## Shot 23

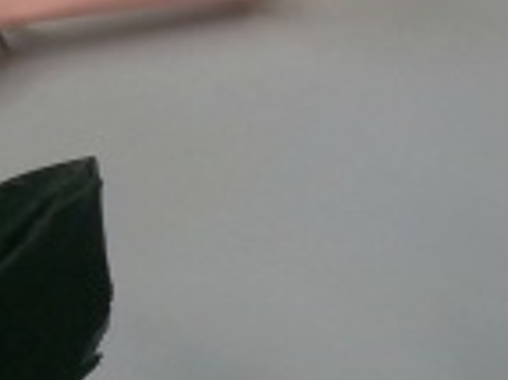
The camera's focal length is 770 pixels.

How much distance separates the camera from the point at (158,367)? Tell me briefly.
Its depth is about 8.1 inches.
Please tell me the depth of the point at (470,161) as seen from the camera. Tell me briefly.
Somewhere near 9.8 inches.
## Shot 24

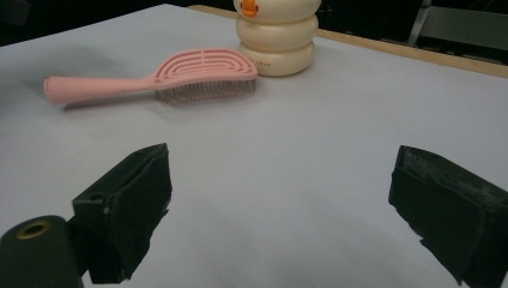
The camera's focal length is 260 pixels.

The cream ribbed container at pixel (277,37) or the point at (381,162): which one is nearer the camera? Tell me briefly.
Looks like the point at (381,162).
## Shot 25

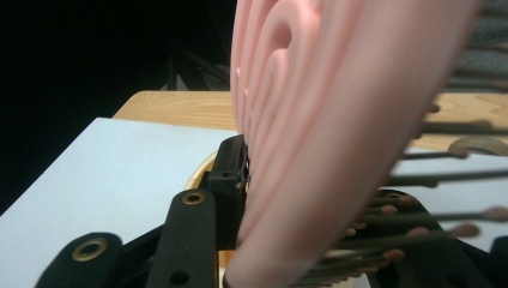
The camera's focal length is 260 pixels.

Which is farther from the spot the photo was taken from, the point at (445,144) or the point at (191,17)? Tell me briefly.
The more distant is the point at (191,17).
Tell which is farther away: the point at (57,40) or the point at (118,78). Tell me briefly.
That's the point at (118,78).
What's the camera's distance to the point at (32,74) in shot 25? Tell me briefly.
About 33.3 inches.
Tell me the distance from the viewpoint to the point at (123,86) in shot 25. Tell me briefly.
46.4 inches from the camera.
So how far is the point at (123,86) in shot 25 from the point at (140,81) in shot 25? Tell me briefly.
roughly 4.1 inches
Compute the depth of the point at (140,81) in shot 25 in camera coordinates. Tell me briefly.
It's about 49.9 inches away.
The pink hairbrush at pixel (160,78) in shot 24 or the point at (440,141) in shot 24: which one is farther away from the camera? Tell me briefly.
It would be the pink hairbrush at pixel (160,78) in shot 24.
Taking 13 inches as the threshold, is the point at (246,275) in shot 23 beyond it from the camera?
no
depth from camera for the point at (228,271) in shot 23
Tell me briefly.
Somewhere near 9.0 inches.
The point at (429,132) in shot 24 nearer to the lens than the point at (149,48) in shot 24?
yes
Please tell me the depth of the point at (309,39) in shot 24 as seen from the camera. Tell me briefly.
It's 12.1 inches away.
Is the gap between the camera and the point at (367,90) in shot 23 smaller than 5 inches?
no
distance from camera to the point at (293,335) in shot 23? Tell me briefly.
It's roughly 8.2 inches from the lens.
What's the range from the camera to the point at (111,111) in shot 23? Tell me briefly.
Around 11.3 inches.
